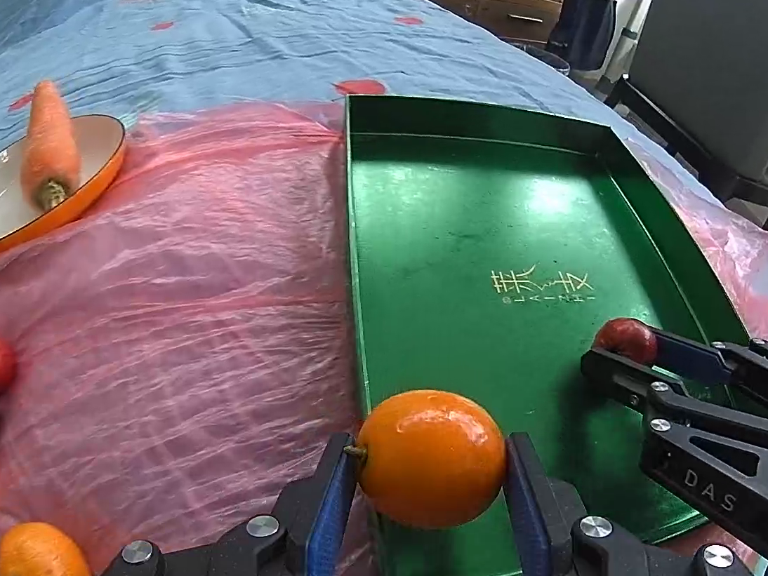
Operator: Find the distance between the green tray at (x=502, y=231) and the camera. Tell me briefly.
Robot: It's roughly 25.3 centimeters from the lens.
Operator: Find the distance between the smooth orange at (x=432, y=469) and the camera. Tell me briefly.
Robot: It's roughly 10.3 centimeters from the lens.
Operator: open gripper how much for the smooth orange at (x=432, y=469)? Tell me briefly.
Robot: That'd be about 3.7 centimeters.
Operator: how far between the green tray at (x=502, y=231) and the smooth orange at (x=432, y=469)
Tell me briefly.
Robot: Looks like 18.3 centimeters.
